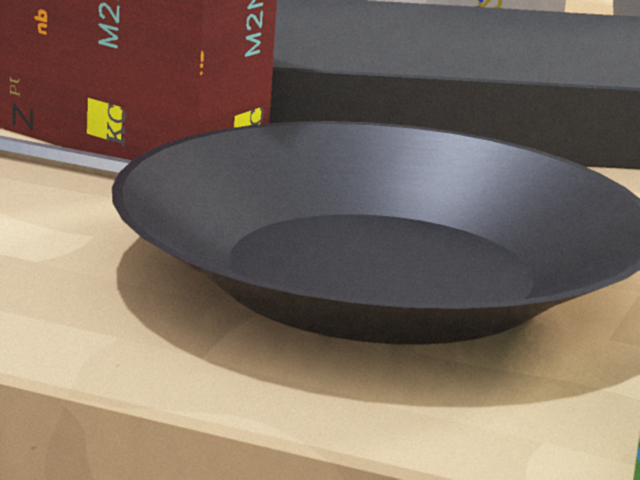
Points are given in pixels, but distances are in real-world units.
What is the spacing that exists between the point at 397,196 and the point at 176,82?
0.258 ft

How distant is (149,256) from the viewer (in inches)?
21.64

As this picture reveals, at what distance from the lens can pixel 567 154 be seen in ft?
2.151

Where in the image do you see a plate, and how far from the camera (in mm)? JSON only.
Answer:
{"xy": [382, 226], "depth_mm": 575}

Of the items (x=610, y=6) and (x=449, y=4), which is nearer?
(x=449, y=4)

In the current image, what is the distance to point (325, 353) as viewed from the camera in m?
0.494

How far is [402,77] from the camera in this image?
64.4 centimetres

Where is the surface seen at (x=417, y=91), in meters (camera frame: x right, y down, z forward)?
(0.033, -0.050, 0.646)

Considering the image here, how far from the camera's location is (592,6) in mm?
889

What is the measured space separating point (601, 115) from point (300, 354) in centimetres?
20.1

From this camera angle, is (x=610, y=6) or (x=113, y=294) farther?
(x=610, y=6)

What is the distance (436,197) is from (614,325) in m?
0.086

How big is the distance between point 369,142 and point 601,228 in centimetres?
8.7

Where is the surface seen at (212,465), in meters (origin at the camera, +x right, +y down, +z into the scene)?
(-0.025, 0.053, 0.453)

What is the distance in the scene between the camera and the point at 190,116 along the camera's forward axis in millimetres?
603

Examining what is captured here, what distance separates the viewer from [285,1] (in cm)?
73.1

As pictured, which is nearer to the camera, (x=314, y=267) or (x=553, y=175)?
(x=314, y=267)

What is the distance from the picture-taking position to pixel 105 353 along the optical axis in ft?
1.589
